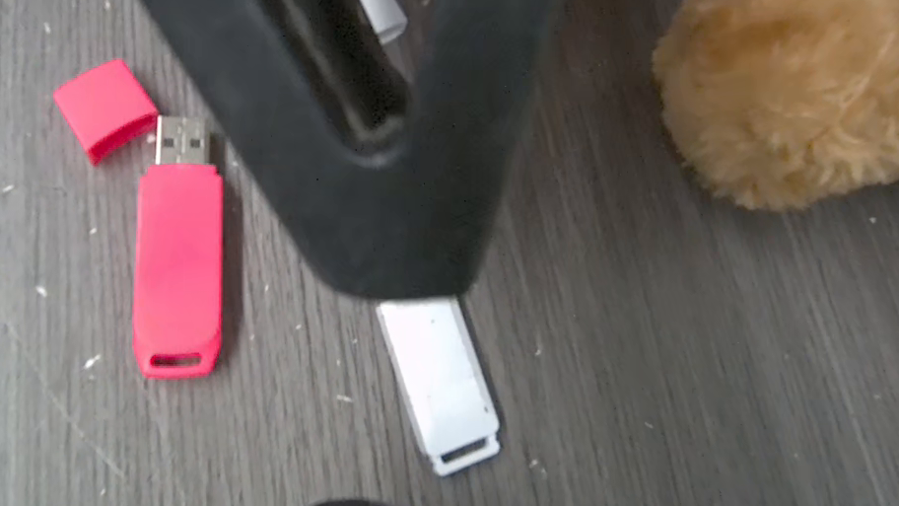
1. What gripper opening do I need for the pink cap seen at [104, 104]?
About 1.8 cm.
